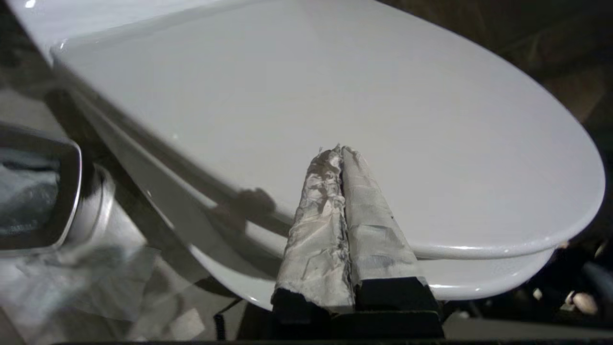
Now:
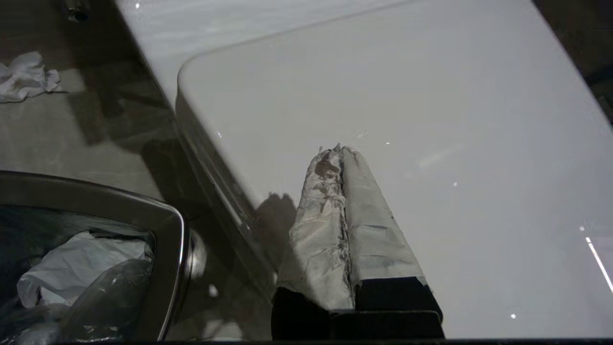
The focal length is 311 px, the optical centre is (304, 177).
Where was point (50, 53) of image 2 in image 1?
out of view
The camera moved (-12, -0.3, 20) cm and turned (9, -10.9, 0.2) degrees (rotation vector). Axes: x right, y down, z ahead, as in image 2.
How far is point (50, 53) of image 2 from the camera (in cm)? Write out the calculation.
Match in image 1: out of view, so can't triangulate
Depth by eye ≈ 65.3 cm
